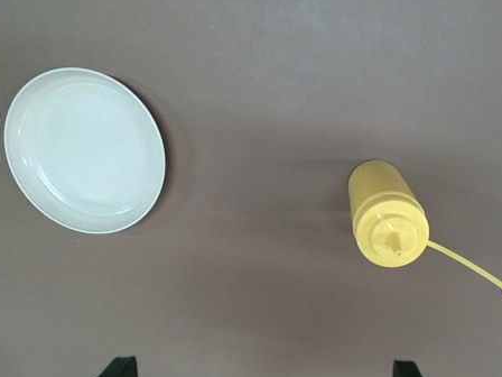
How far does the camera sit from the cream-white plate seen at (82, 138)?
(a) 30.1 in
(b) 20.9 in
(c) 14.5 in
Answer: (b) 20.9 in
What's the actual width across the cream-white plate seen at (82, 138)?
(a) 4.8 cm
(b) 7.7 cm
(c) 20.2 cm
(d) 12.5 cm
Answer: (c) 20.2 cm
